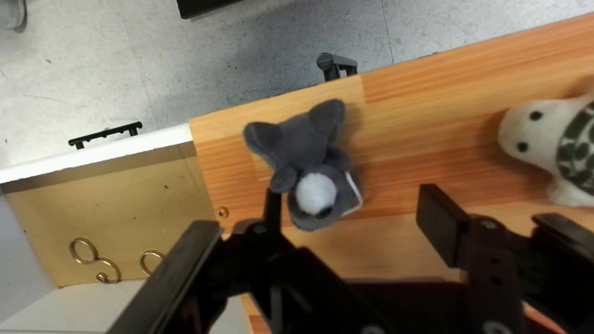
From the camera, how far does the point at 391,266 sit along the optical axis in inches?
7.77

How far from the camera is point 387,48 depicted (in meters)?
0.705

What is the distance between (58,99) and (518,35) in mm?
1139

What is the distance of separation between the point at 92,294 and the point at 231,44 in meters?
0.593

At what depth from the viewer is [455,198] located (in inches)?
6.99

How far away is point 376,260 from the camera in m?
0.199

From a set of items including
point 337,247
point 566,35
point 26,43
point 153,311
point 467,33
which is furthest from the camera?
point 26,43

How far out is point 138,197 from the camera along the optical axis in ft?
1.152

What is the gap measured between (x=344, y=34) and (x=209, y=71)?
331 millimetres

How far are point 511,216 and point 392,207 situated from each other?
5.8cm

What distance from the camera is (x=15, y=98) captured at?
1011mm

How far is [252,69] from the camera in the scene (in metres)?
0.791

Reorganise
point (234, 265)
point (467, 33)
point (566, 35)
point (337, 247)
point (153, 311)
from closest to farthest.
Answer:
point (153, 311)
point (234, 265)
point (566, 35)
point (337, 247)
point (467, 33)

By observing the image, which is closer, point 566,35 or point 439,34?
point 566,35

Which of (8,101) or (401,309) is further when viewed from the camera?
(8,101)

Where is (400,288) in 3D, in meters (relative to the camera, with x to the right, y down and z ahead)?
(0.028, 0.033, 0.094)

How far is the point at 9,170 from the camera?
1.101 feet

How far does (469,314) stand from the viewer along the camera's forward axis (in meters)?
0.075

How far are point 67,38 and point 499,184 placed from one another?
42.82 inches

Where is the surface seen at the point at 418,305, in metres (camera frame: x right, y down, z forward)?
(0.031, 0.035, 0.088)

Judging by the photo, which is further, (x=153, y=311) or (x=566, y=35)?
(x=566, y=35)

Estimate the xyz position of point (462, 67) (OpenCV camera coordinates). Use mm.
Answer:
(79, -48, 163)

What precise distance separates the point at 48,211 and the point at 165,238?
0.493 ft
